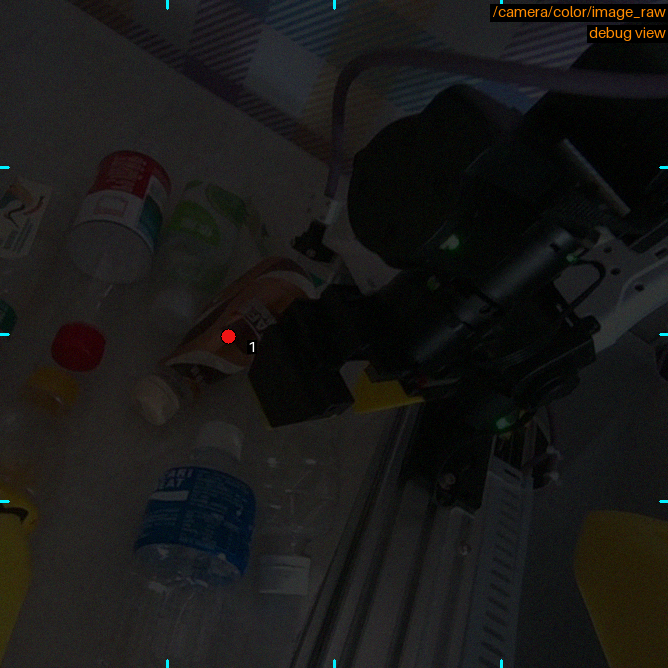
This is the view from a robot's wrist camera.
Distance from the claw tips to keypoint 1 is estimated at 30.2 centimeters.
